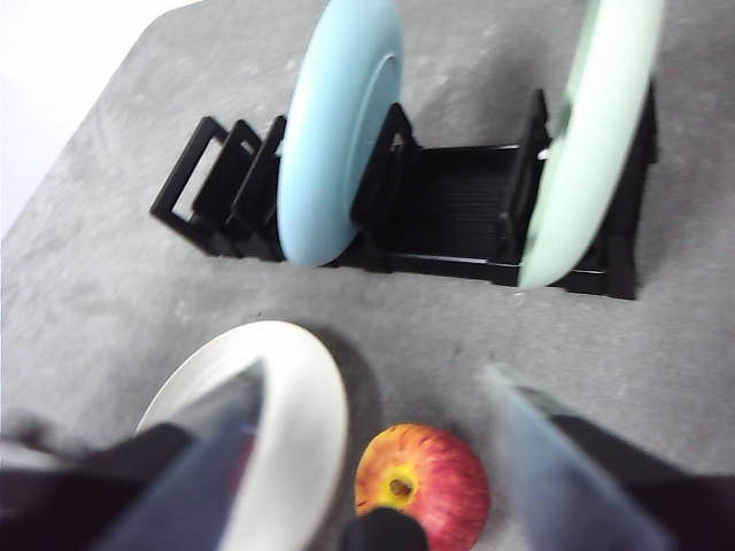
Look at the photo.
Input: How far does the TCP still need to travel forward to reach the level of the blue plate @ (340,126) in centimetres?
Output: Approximately 18.7 cm
Input: The apple @ (431,483): does the gripper go up or down in its camera picture to point straight at it?
Output: Down
Input: If the end effector travels 6 cm straight along where it's pointed, does it stop short of the apple @ (431,483)? True or false?
Output: True
Input: Is the gripper more to the left than the pale green plate @ (587,138) is? True or false?
Output: True
Input: Can you confirm the rack @ (447,218) lies to the right of the end effector? True or false?
Output: True
